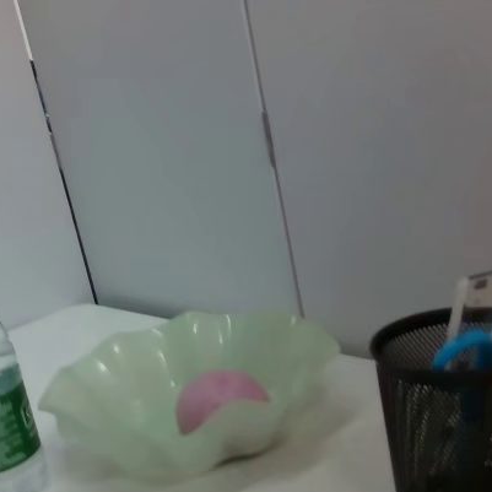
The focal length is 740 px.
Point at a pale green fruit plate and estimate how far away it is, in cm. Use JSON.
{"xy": [112, 401], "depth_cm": 59.5}
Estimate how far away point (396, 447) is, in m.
0.366
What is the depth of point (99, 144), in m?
0.862
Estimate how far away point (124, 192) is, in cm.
85.1
